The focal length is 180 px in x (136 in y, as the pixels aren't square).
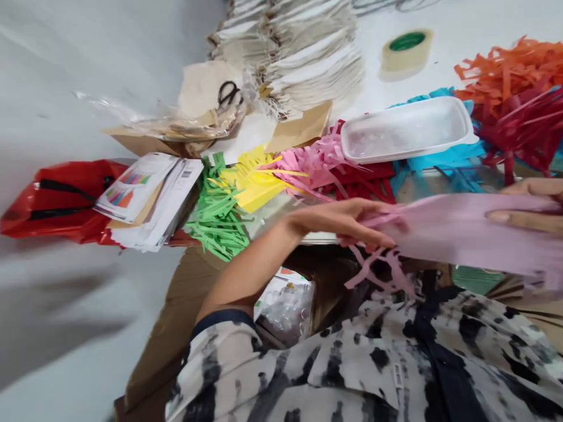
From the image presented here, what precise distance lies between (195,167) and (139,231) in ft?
0.93

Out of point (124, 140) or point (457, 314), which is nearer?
point (457, 314)

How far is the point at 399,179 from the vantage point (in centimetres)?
33.4

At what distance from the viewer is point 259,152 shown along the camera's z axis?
1.769ft

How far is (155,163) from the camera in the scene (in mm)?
607

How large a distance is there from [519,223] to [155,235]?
0.71 m

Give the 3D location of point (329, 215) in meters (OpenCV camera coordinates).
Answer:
(0.063, 0.008, 0.232)

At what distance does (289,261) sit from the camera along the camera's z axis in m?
0.52

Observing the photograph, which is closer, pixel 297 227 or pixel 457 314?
pixel 297 227

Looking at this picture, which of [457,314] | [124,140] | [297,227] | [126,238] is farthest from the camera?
[124,140]

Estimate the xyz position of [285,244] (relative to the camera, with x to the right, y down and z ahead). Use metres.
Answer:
(0.007, 0.063, 0.266)

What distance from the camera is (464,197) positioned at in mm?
183

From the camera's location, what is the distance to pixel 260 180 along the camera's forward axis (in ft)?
1.50

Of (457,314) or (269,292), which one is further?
(269,292)

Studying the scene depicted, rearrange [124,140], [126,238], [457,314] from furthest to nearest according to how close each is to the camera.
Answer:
1. [124,140]
2. [126,238]
3. [457,314]

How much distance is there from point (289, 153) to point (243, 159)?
0.18 meters

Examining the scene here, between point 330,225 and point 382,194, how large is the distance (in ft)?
0.64

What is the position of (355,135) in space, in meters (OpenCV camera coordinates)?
(0.155, -0.208, 0.366)

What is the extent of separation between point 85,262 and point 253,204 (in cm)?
68.9

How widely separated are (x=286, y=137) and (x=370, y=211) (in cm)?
41.7

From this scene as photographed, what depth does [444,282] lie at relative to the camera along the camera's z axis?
1.489 feet

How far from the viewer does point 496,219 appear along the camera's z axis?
177 millimetres

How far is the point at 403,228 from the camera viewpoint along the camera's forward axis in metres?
0.23
